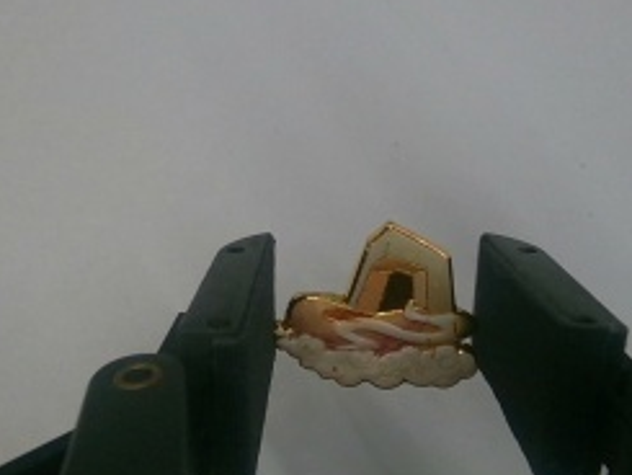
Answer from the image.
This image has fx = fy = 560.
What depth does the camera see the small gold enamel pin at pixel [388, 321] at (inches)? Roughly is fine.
3 in
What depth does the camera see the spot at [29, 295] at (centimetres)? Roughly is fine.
15 cm
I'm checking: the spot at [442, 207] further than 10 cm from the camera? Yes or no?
yes
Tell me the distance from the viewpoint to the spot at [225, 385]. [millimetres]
67 mm
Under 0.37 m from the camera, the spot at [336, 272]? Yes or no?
yes
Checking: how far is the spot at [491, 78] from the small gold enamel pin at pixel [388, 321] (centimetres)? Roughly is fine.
13 cm
